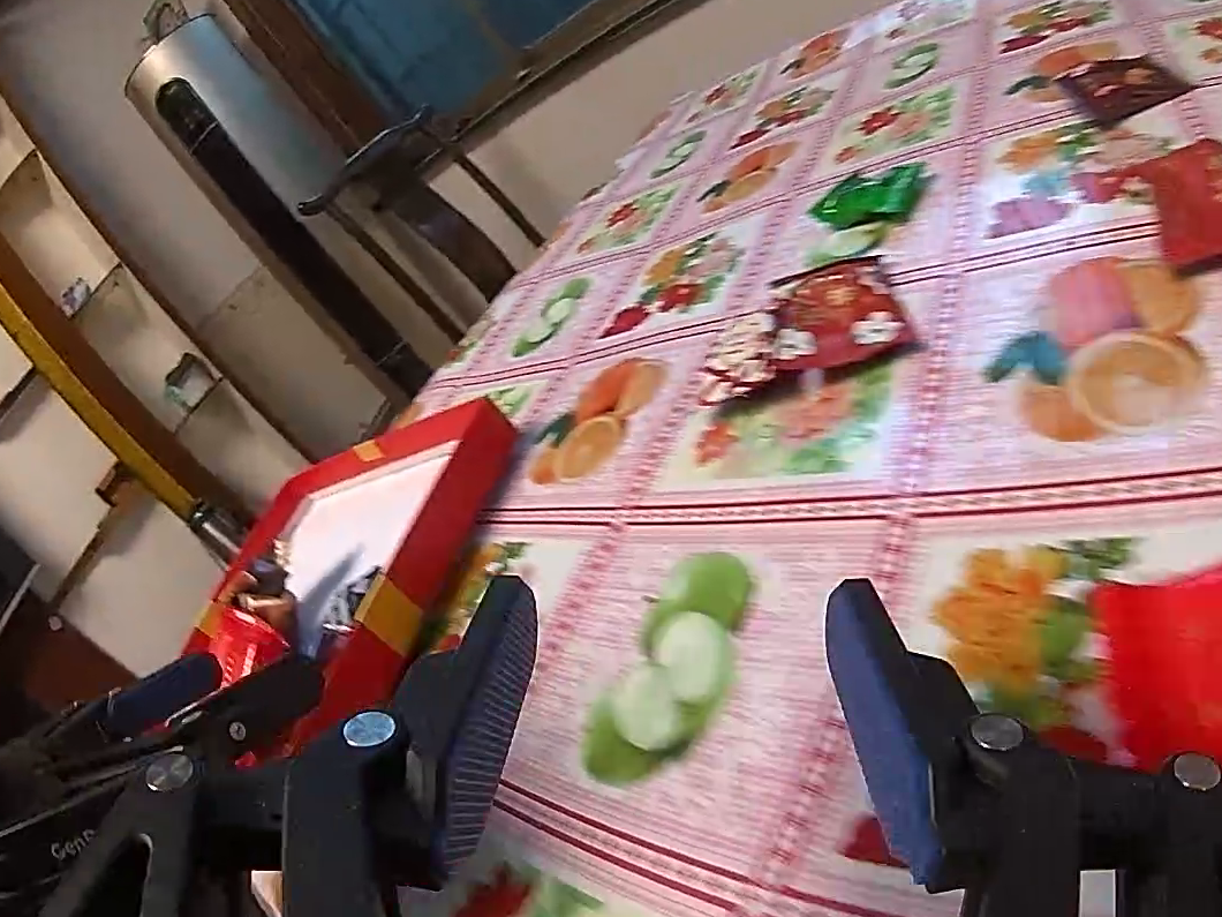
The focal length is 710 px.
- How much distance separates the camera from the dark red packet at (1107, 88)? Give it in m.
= 0.272
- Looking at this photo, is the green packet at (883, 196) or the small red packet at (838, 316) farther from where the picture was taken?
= green packet
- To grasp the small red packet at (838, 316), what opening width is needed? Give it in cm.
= 5.3
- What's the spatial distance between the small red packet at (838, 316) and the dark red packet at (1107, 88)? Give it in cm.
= 18.7
